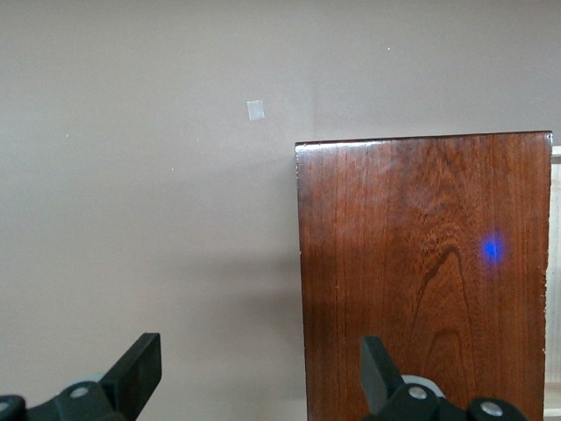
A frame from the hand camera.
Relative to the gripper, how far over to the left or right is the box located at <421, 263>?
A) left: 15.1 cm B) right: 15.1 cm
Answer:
B
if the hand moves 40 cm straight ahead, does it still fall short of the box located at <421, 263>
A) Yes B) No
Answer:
B
